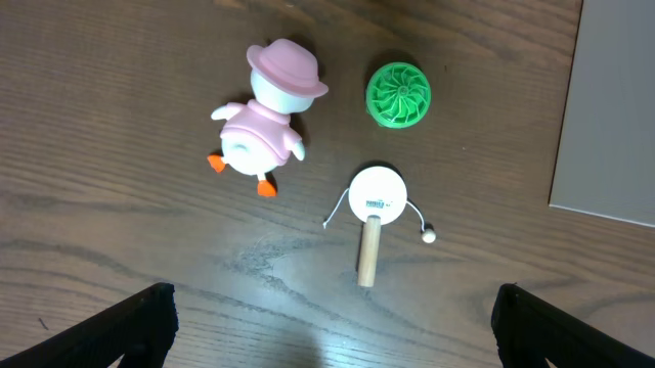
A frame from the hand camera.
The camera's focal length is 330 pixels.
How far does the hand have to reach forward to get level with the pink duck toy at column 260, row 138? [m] 0.162 m more.
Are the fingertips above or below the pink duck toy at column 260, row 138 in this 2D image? In the 2D image, the fingertips are below the pink duck toy at column 260, row 138.
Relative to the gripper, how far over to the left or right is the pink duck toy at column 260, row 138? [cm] Looks like 5.1 cm to the left.
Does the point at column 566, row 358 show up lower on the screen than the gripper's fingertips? Yes.
